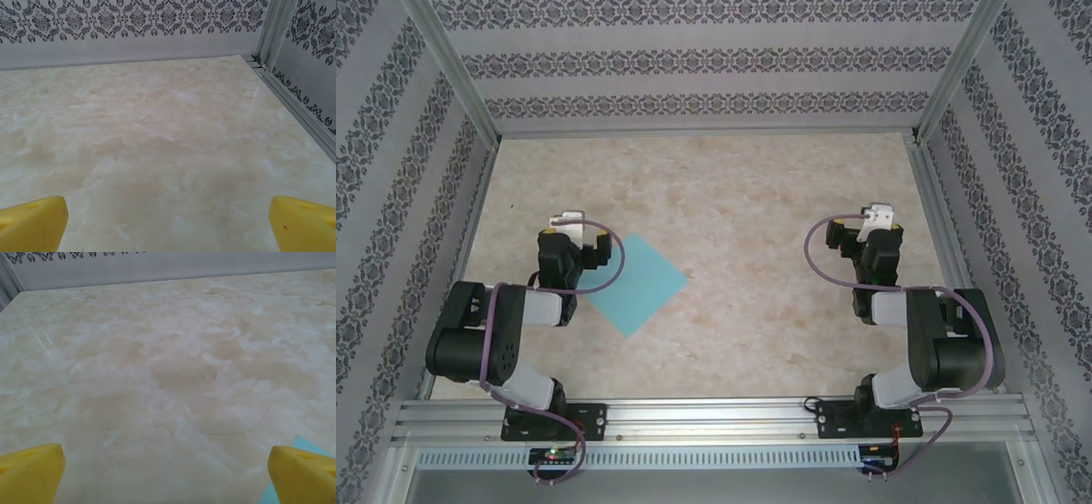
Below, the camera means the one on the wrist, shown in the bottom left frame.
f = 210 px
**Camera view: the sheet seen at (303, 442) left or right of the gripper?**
right

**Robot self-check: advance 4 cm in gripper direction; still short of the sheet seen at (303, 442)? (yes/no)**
yes

